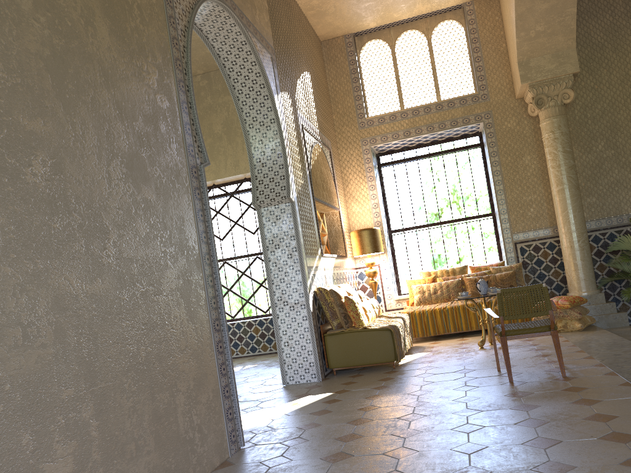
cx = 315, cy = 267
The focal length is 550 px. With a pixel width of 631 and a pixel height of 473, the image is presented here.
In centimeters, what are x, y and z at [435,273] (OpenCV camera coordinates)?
(295, 17, 1338)

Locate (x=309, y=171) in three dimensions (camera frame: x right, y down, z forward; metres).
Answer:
(-0.13, -1.89, 10.83)

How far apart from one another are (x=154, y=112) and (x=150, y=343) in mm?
2242

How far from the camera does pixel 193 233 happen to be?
5622 mm

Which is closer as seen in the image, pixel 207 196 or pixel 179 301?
pixel 179 301

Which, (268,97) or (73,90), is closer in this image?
(73,90)

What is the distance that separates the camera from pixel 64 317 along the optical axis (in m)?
3.62

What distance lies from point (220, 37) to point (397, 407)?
19.7ft

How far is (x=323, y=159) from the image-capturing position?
12262 millimetres

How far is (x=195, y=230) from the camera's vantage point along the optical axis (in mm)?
5672

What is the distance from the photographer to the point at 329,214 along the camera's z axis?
12866 millimetres

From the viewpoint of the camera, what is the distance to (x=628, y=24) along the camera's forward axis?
12.5 m

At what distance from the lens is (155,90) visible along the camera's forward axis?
532 centimetres

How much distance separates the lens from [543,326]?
718 centimetres

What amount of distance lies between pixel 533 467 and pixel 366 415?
8.48 ft

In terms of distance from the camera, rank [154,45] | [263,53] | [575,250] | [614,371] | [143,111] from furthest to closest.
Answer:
[575,250] → [263,53] → [614,371] → [154,45] → [143,111]

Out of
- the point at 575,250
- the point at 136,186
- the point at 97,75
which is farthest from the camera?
the point at 575,250

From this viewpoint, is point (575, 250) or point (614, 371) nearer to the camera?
point (614, 371)

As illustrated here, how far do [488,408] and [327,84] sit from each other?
1061cm

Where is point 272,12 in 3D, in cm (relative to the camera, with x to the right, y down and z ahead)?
(-79, -470, 1007)

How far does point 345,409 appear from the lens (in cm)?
696

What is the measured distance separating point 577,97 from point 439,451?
1101 centimetres

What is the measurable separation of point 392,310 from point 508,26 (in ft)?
23.5
